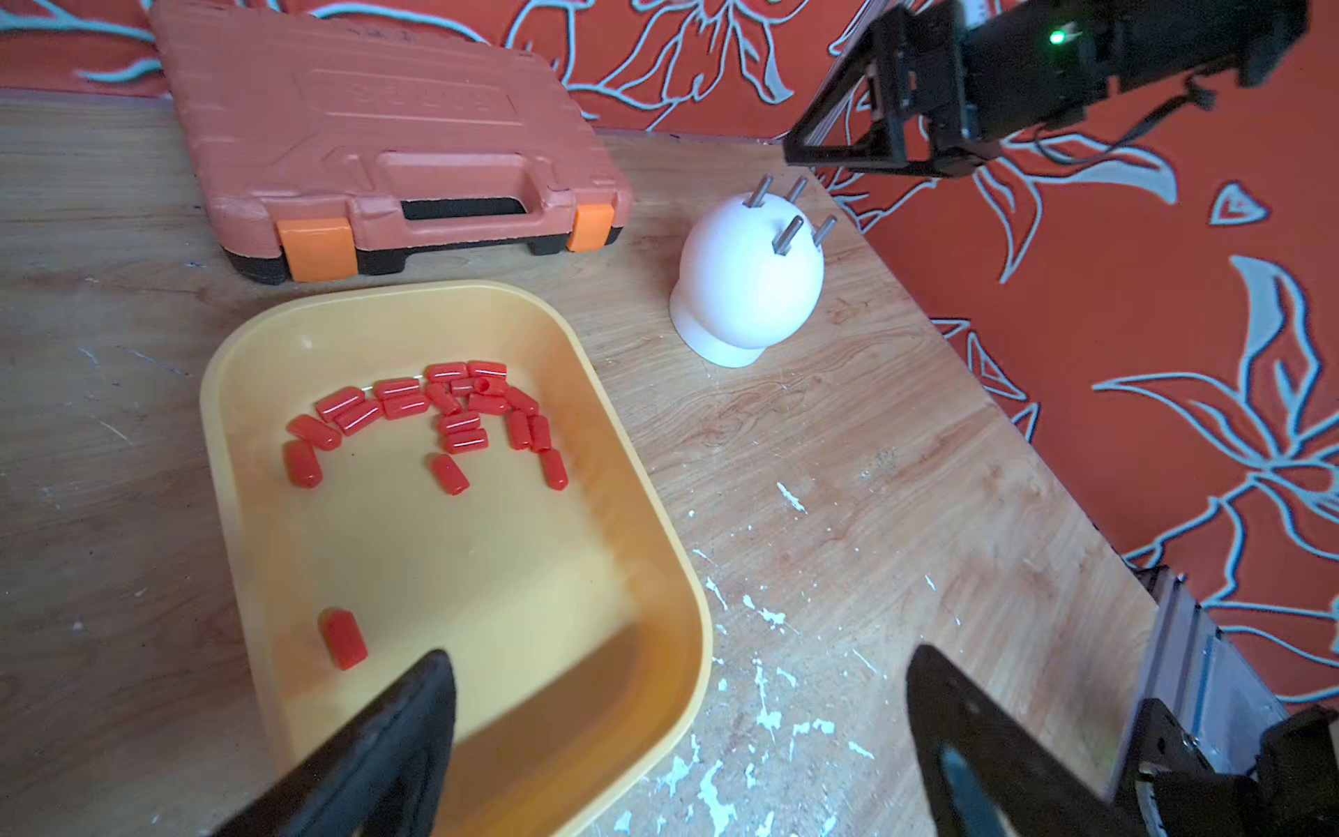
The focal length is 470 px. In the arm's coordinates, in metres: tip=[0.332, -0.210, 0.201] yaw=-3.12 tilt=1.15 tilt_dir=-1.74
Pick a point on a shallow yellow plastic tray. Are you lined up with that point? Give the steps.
Shallow yellow plastic tray: at (471, 566)
Where the gripper would land, going straight down: (529, 733)
Offset right in the image ≈ -0.044 m
Offset up in the image ≈ 0.071 m
Image right, in the arm's axes = (cos(yaw), sin(yaw)) = (cos(-3.12), sin(-3.12)) = (-1.000, -0.022)
Image up, in the arm's axes = (-sin(yaw), cos(yaw)) = (0.022, -1.000)
Move = offset right × image right + offset up × image up = -0.044 × (-1.000, -0.022) + 0.071 × (0.022, -1.000) = (0.046, -0.070) m
New position = tip + move = (0.332, -0.210) + (0.046, -0.070) = (0.378, -0.280) m
Distance to move = √(0.046² + (-0.070)²) = 0.084 m
Lined up (within 0.02 m)? 0.084 ≥ 0.02, so no
